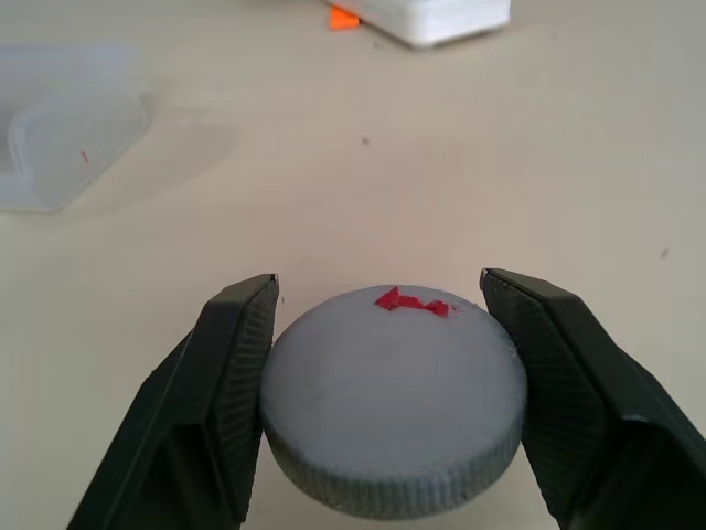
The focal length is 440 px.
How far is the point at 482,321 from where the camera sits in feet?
0.273

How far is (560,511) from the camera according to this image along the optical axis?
0.213 feet

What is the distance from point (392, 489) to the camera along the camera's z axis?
0.194 feet

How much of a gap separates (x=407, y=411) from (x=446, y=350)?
0.57 inches

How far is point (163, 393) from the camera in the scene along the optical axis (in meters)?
0.062

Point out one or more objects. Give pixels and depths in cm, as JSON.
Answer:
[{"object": "round flat grey lid", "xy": [392, 396], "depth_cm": 6.9}]

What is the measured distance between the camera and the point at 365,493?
0.198ft

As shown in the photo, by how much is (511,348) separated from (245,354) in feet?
0.154

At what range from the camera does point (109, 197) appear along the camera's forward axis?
0.243 m

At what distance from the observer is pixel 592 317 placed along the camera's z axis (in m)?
0.070

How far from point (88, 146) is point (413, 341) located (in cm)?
24.6

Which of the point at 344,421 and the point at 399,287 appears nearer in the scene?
the point at 344,421

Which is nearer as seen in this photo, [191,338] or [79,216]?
[191,338]

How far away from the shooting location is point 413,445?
2.48 inches

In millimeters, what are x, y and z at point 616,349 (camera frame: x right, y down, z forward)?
(40, 13, 64)

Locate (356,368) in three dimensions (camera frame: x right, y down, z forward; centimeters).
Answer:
(0.2, 1.8, 7.5)

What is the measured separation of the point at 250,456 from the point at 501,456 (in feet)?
0.128

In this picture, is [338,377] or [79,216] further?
[79,216]
